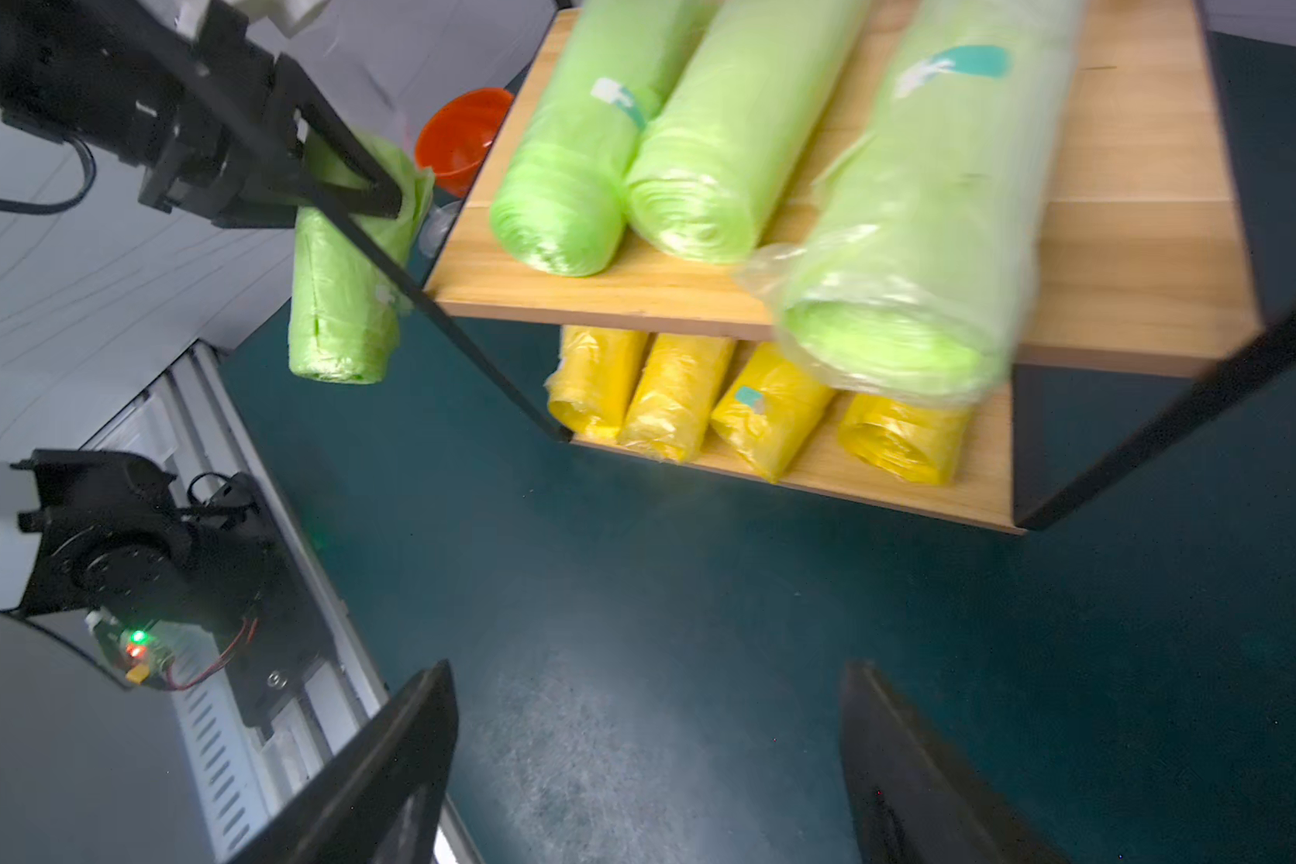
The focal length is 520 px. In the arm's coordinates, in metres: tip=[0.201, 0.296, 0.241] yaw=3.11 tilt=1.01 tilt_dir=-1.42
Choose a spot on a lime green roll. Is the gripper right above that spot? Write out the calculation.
Lime green roll: at (344, 296)
Spot straight below the gripper: (746, 723)
Gap right in the image ≈ -0.161 m
Gap up in the image ≈ 0.169 m
Image right, in the arm's axes = (cos(yaw), sin(yaw)) = (cos(3.11), sin(3.11)) = (-1.000, 0.032)
Image up, in the arm's axes = (-sin(yaw), cos(yaw)) = (-0.032, -1.000)
Move = gap right × image right + gap up × image up = -0.161 × (-1.000, 0.032) + 0.169 × (-0.032, -1.000) = (0.156, -0.174) m
Goal = tip + move = (0.201, 0.296) + (0.156, -0.174) = (0.357, 0.122) m
Length of the move = √(0.156² + (-0.174)²) = 0.234 m
Lined up (within 0.02 m)? 0.234 ≥ 0.02, so no
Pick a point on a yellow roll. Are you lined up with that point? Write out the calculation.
Yellow roll: at (768, 412)
Spot straight below the gripper: (746, 723)
Gap right in the image ≈ 0.033 m
Gap up in the image ≈ 0.149 m
Image right, in the arm's axes = (cos(yaw), sin(yaw)) = (cos(3.11), sin(3.11)) = (-1.000, 0.032)
Image up, in the arm's axes = (-sin(yaw), cos(yaw)) = (-0.032, -1.000)
Move = gap right × image right + gap up × image up = 0.033 × (-1.000, 0.032) + 0.149 × (-0.032, -1.000) = (-0.038, -0.148) m
Goal = tip + move = (0.201, 0.296) + (-0.038, -0.148) = (0.163, 0.148) m
Length of the move = √((-0.038)² + (-0.148)²) = 0.153 m
Lined up (within 0.02 m)? 0.153 ≥ 0.02, so no
